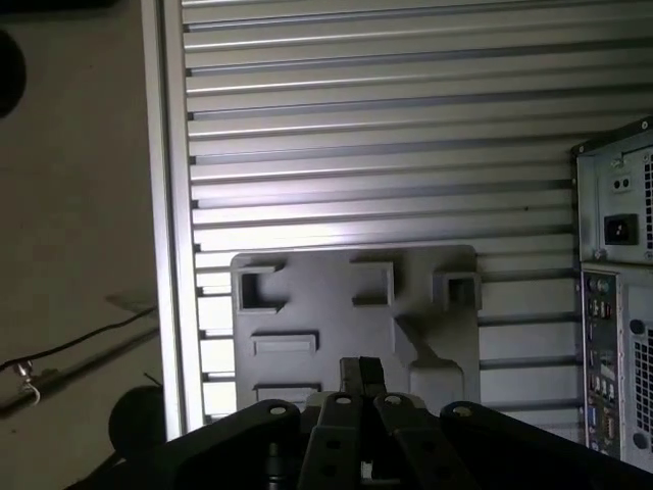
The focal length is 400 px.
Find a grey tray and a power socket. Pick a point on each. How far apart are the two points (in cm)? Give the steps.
Grey tray: at (357, 295), depth: about 35.4 cm
Power socket: at (617, 227), depth: about 31.5 cm
Difference across the image: about 21.1 cm
Depth difference = 35.4 - 31.5 = 3.9 cm
Distance = sqrt(difference across the image^2 + depth difference^2) = sqrt(21.1^2 + 3.9^2) = 21.5 cm
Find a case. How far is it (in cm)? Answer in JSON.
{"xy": [615, 306], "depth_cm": 30.2}
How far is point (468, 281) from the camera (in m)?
0.325
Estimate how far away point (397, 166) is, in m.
0.357
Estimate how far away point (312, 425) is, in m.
0.109
